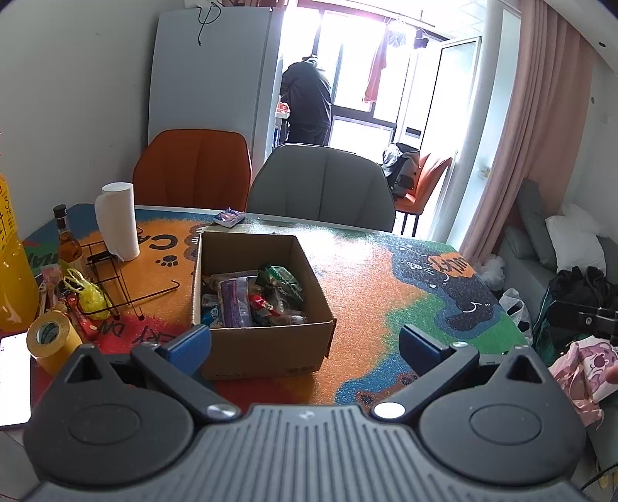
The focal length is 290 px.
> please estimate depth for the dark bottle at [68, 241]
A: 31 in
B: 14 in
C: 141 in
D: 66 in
B: 14 in
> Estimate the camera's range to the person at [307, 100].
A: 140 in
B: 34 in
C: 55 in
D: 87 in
D: 87 in
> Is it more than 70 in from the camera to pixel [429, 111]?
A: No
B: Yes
B: Yes
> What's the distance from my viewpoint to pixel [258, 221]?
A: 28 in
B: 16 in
A: 28 in
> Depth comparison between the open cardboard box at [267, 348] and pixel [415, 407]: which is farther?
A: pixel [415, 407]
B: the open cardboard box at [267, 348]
B: the open cardboard box at [267, 348]
